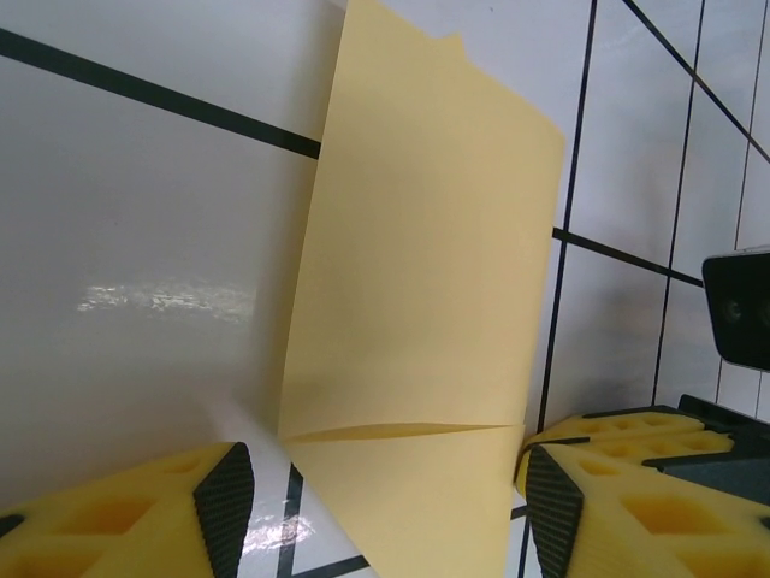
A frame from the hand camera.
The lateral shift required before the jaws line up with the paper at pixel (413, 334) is 0.6cm right.
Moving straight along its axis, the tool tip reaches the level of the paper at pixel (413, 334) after 3.7cm.
